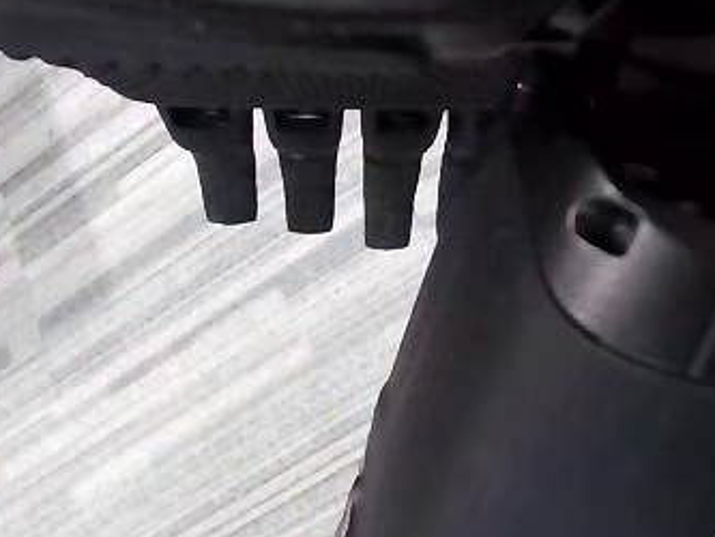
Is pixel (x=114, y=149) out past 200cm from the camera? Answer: no
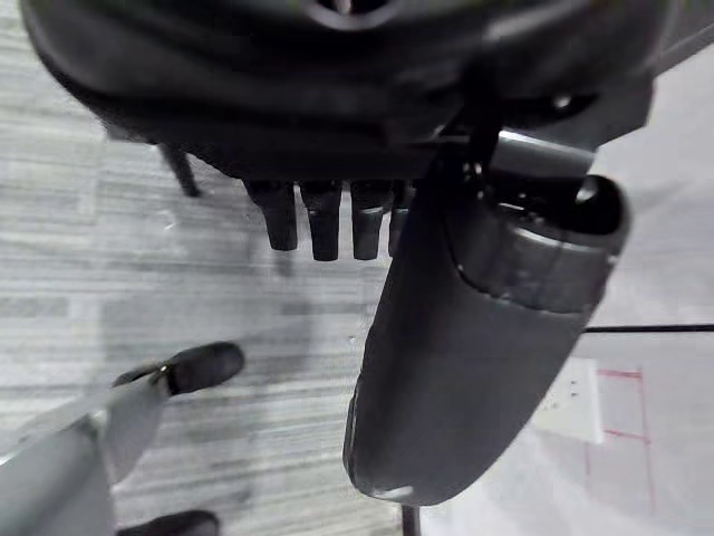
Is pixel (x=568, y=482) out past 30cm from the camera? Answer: yes
